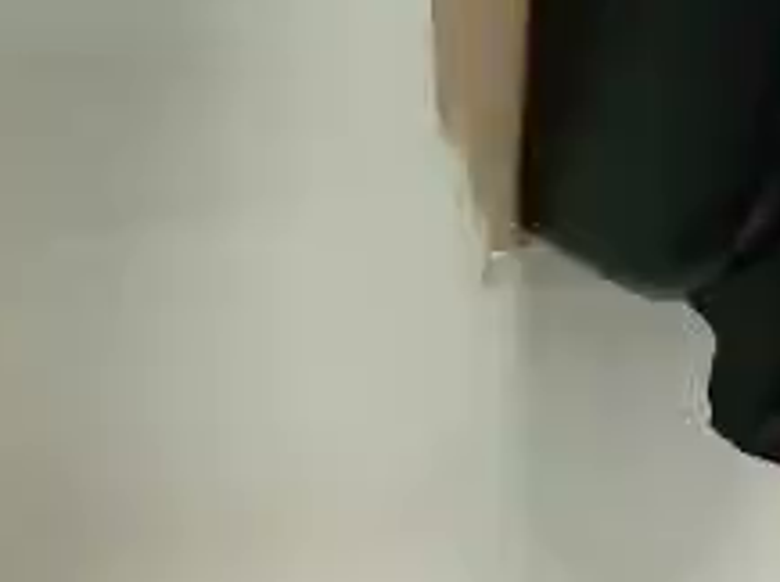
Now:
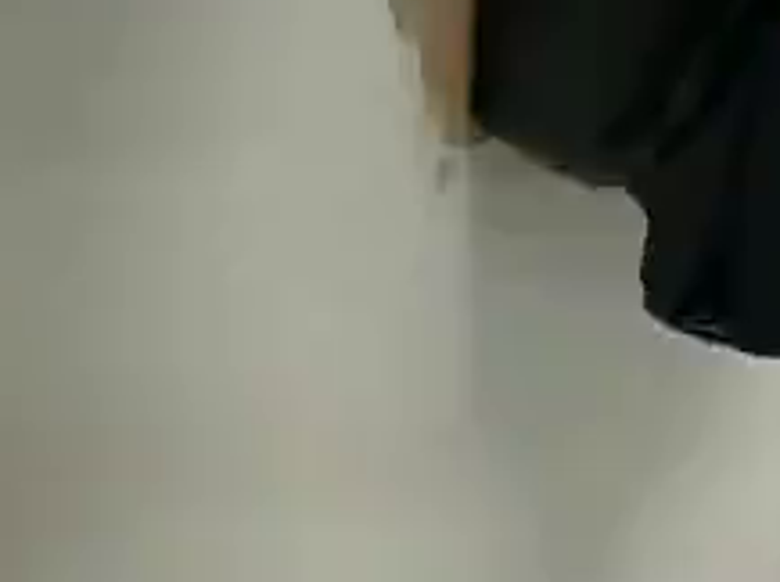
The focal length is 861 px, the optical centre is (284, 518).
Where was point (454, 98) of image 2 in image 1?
[501, 207]
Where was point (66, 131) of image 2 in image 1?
[104, 233]
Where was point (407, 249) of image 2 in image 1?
[450, 349]
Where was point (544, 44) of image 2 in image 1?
[601, 155]
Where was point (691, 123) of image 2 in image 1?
[768, 246]
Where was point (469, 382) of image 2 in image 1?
[510, 480]
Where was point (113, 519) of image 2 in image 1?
out of view
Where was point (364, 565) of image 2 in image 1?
out of view
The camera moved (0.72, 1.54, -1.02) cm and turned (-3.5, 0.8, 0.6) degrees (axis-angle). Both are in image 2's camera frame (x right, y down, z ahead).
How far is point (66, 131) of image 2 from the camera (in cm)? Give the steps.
Match in image 1: (104, 233)
Lens distortion: small
Without the rotation = (104, 233) rotated by (3.5, -0.8, -0.6) degrees = (84, 174)
Disparity in y = 174 − 131 = 43 px
Pixels from centre = 174 − 518 = -344 px
Depth = (focal length × move down − pixels from centre × move ahead) ÷ disparity = (861 × 1.54 − (-344) × (-1.02)) ÷ 43 = (1325.94 − 350.88) ÷ 43 = 975.06 ÷ 43 = 22.7 cm
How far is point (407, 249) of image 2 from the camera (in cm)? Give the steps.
Match in image 1: (450, 349)
Lens distortion: small
Without the rotation = (450, 349) rotated by (3.5, -0.8, -0.6) degrees = (438, 292)
Disparity in y = 292 − 249 = 43 px
Pixels from centre = 292 − 518 = -226 px
Depth = (focal length × move down − pixels from centre × move ahead) ÷ disparity = (861 × 1.54 − (-226) × (-1.02)) ÷ 43 = (1325.94 − 230.52) ÷ 43 = 1095.42 ÷ 43 = 25.5 cm
